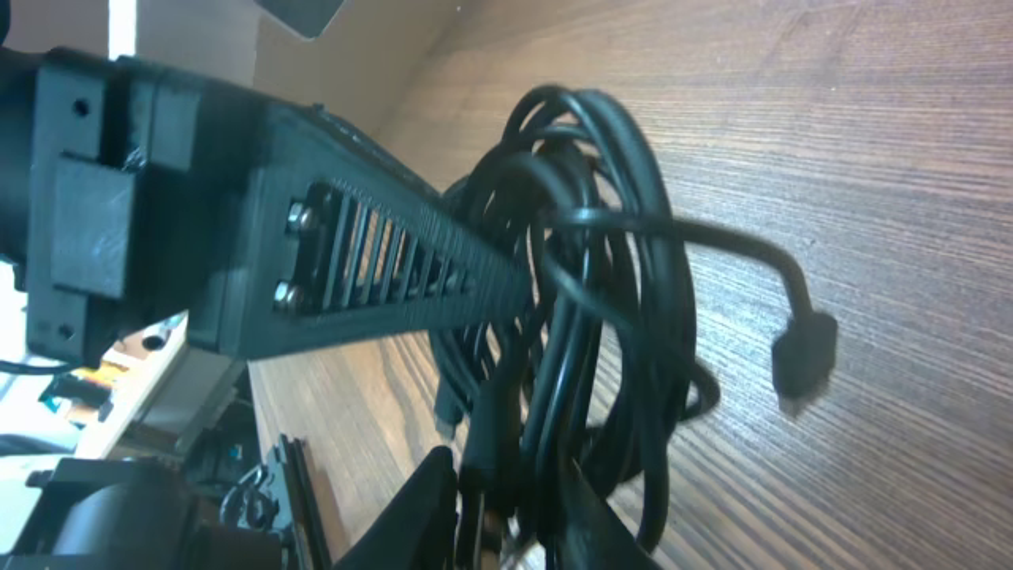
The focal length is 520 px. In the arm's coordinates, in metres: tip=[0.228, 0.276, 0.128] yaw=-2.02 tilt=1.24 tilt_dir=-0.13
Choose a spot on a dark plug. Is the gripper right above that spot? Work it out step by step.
Dark plug: at (803, 350)
Going straight down, the gripper lands at: (500, 472)
Gap right in the image ≈ 0.036 m
Gap up in the image ≈ 0.076 m
Image right, in the arm's axes = (cos(yaw), sin(yaw)) = (cos(-2.02), sin(-2.02)) = (-0.434, -0.901)
Image up, in the arm's axes = (-sin(yaw), cos(yaw)) = (0.901, -0.434)
Move = gap right × image right + gap up × image up = 0.036 × (-0.434, -0.901) + 0.076 × (0.901, -0.434) = (0.053, -0.065) m
Goal = tip + move = (0.228, 0.276) + (0.053, -0.065) = (0.281, 0.211) m
Length of the move = √(0.053² + (-0.065)²) = 0.084 m
Lined up (within 0.02 m)? 0.084 ≥ 0.02, so no
